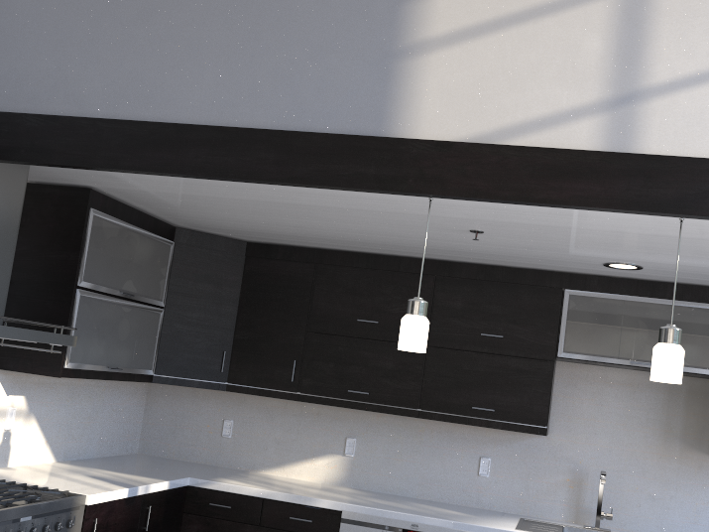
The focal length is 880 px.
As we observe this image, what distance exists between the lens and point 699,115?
288 centimetres

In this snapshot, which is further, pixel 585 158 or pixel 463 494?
pixel 463 494

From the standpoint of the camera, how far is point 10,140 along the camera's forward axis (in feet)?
11.4

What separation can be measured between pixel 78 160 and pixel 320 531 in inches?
92.9

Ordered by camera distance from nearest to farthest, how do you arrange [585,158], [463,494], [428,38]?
[585,158], [428,38], [463,494]

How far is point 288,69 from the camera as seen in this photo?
326 centimetres

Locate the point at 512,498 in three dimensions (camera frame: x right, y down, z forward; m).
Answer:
(0.92, 1.36, 5.06)

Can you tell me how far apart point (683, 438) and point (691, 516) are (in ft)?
1.42

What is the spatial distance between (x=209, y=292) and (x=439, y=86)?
2.52 metres

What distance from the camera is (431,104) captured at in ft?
10.2

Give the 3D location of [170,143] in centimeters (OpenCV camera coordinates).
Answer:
(-68, -45, 330)

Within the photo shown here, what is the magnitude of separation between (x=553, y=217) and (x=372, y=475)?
239cm

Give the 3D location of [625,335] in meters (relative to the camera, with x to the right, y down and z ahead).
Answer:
(1.47, 0.38, 4.73)

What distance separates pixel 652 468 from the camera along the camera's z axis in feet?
16.1

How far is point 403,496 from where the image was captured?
5189 millimetres

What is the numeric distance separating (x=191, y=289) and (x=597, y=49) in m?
2.93

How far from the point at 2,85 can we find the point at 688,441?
3922 millimetres

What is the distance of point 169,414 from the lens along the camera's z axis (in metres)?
5.66

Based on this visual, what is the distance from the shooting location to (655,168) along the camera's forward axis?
286 cm

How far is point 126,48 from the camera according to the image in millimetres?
3443

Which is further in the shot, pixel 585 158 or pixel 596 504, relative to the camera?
pixel 596 504

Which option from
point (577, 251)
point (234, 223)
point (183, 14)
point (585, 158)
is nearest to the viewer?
point (585, 158)

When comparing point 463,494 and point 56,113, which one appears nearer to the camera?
point 56,113
